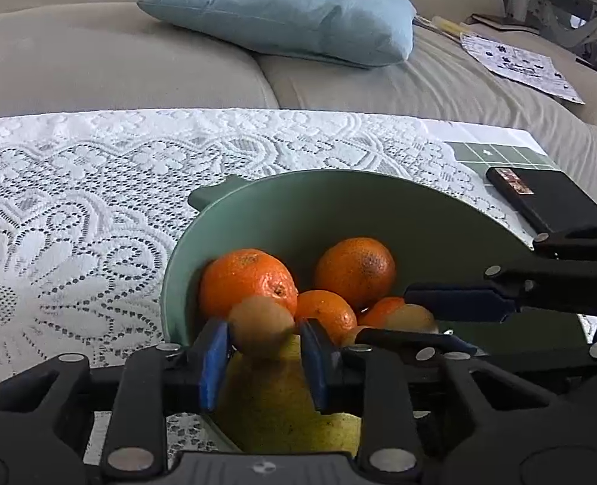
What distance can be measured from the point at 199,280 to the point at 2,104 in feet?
1.42

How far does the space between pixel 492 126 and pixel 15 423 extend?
0.69 m

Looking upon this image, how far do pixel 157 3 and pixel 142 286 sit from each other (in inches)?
22.37

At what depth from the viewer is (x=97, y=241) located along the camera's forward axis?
0.29 m

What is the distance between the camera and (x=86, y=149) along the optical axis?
0.38 meters

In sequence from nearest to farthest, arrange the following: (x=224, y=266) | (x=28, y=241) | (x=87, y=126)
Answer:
(x=224, y=266), (x=28, y=241), (x=87, y=126)

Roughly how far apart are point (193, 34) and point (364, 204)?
56.8 cm

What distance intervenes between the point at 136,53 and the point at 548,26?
1472mm

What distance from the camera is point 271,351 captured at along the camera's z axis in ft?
0.50

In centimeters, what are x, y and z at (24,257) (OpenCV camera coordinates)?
(-18.5, 1.2, 26.1)

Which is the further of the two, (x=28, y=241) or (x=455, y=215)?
(x=28, y=241)

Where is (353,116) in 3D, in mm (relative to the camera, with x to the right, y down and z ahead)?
(69, -154, 530)

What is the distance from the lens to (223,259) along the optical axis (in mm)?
202

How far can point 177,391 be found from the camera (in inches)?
3.97

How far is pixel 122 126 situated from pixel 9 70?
26.5cm

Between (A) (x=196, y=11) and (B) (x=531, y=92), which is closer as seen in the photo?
(A) (x=196, y=11)

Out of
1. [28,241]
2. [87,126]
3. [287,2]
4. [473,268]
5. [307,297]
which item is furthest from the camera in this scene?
[287,2]

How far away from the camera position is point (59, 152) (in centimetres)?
36.7

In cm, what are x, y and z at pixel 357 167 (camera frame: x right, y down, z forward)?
(5.9, -7.3, 43.1)

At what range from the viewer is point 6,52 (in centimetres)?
53.4

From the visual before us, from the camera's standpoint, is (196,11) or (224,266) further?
(196,11)

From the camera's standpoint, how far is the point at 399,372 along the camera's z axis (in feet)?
0.32

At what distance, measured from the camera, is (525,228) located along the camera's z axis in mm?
402
